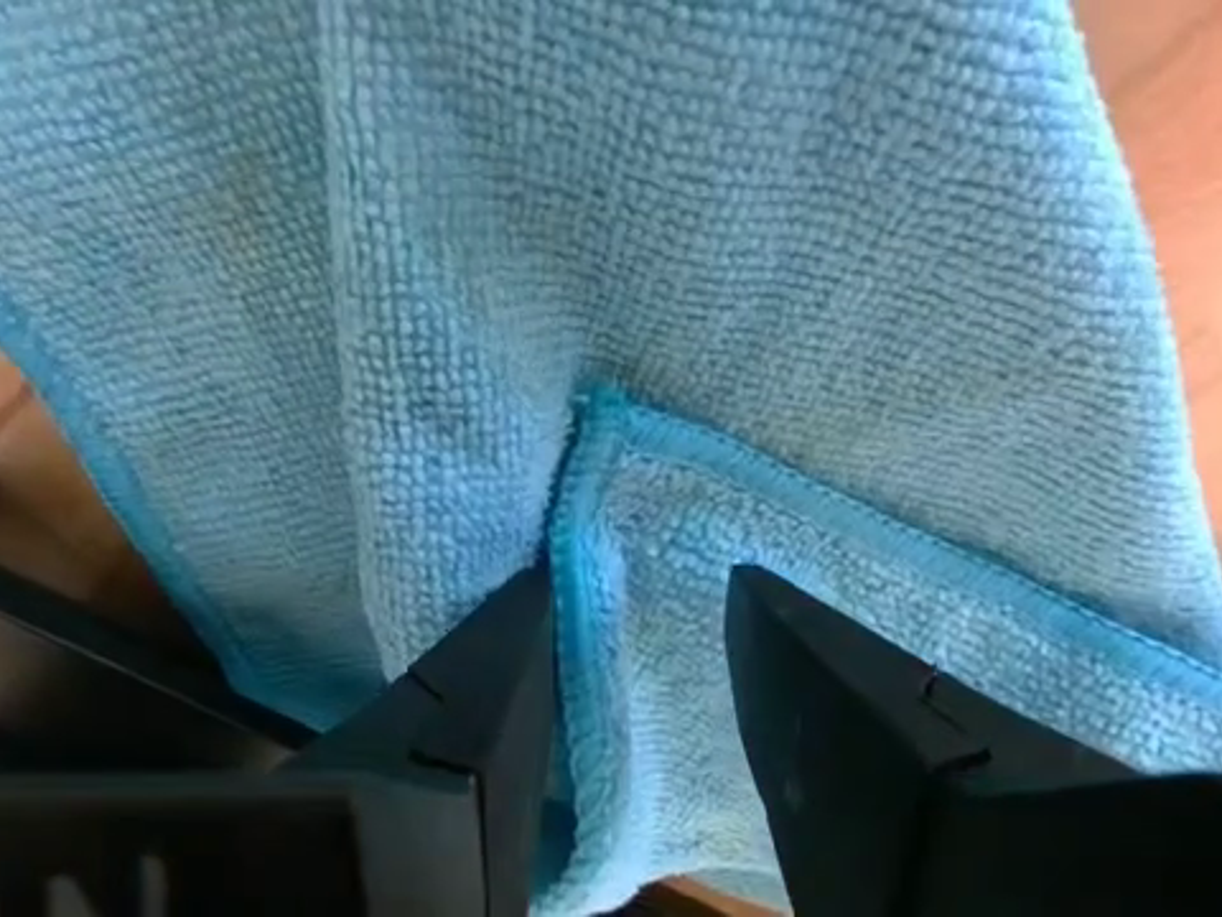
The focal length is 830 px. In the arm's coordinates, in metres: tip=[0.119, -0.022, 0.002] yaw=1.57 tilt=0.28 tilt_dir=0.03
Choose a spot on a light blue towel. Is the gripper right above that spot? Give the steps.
Light blue towel: pixel (632, 485)
Where the gripper would land: (631, 597)
Error right in the image ≈ -0.001 m
Error up in the image ≈ 0.015 m
Image right, in the arm's axes = (cos(yaw), sin(yaw)) = (cos(1.57), sin(1.57)) = (0.001, 1.000)
Image up, in the arm's axes = (-sin(yaw), cos(yaw)) = (-1.000, 0.001)
Move = error right × image right + error up × image up = -0.001 × (0.001, 1.000) + 0.015 × (-1.000, 0.001) = (-0.015, -0.001) m
Goal = tip + move = (0.119, -0.022) + (-0.015, -0.001) = (0.104, -0.023) m
Distance to move = √((-0.015)² + (-0.001)²) = 0.015 m
Lined up (within 0.02 m)? 0.015 < 0.02, so yes
